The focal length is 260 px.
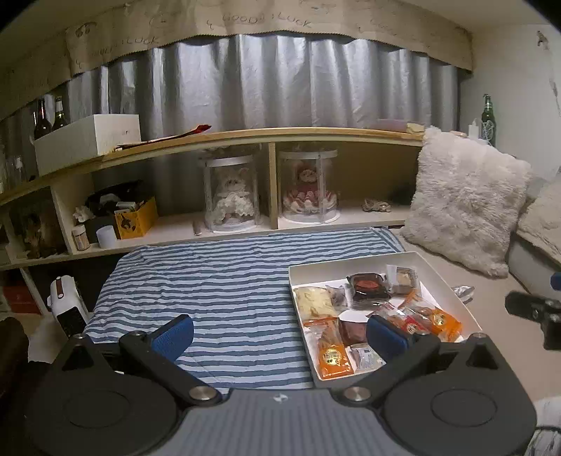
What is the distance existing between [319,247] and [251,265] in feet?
0.636

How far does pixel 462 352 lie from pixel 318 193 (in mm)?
721

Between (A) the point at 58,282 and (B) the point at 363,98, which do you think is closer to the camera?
(A) the point at 58,282

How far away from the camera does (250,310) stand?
1.666 ft

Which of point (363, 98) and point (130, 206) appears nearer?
point (130, 206)

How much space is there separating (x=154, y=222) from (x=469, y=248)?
1.046 metres

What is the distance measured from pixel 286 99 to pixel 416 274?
30.07 inches

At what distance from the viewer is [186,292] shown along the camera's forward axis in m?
0.543

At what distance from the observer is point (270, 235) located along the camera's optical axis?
2.476ft

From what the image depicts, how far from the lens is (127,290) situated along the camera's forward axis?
531 mm

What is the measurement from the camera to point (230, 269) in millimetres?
611

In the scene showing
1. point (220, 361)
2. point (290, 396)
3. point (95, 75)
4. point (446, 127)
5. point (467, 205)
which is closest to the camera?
point (290, 396)

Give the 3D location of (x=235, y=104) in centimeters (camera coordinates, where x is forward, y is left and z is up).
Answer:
(86.1, 16.8, 57.0)

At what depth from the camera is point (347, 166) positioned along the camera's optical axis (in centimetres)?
97.1

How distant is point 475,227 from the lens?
0.569m

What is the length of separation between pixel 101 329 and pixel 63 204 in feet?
1.743

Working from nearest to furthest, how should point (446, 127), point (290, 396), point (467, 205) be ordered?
1. point (290, 396)
2. point (467, 205)
3. point (446, 127)

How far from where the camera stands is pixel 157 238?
758mm

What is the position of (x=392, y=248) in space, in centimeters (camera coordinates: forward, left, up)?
(68.2, -31.2, 2.0)

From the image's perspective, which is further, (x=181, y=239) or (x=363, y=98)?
(x=363, y=98)

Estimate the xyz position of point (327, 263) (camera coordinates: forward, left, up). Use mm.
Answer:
(569, -104, -18)

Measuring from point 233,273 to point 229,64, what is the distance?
788mm

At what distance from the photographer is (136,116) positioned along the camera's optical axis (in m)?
0.751
